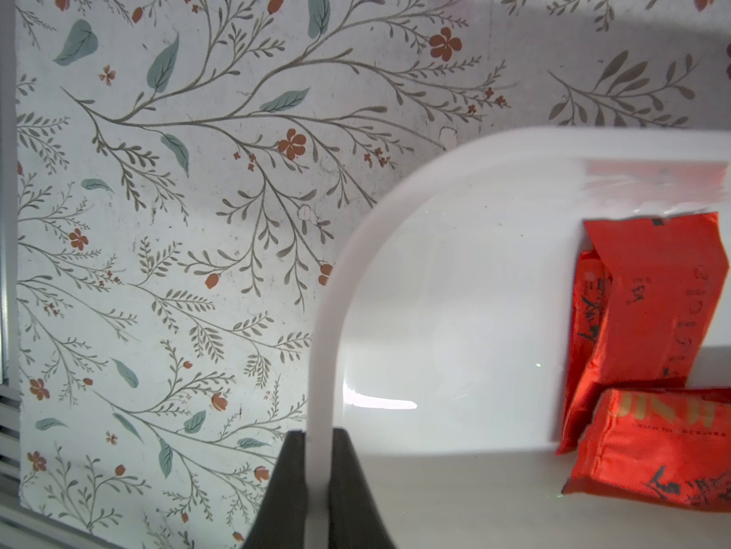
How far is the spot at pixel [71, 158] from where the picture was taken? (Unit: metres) 0.185
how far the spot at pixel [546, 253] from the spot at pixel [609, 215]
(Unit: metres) 0.033
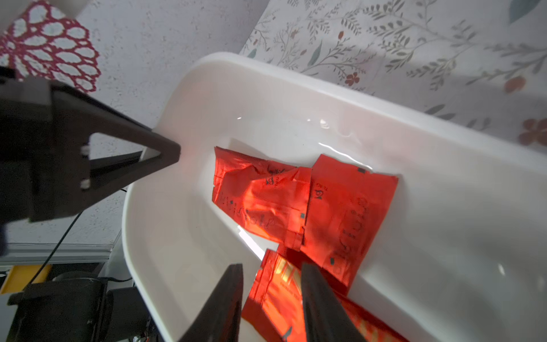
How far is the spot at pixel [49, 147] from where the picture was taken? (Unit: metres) 0.098
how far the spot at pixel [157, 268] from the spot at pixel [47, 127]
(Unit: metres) 0.112
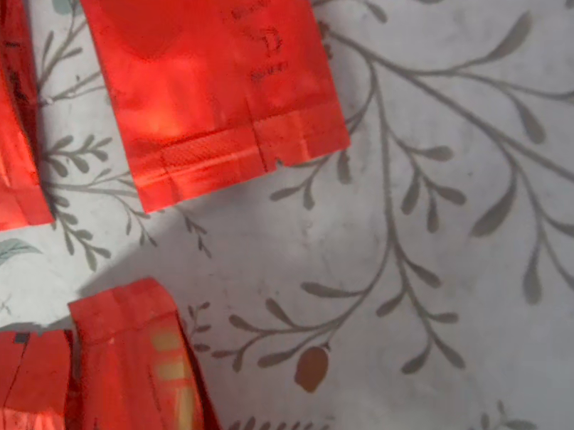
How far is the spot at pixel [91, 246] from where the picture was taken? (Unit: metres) 0.132
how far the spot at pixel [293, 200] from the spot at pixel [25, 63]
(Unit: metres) 0.089
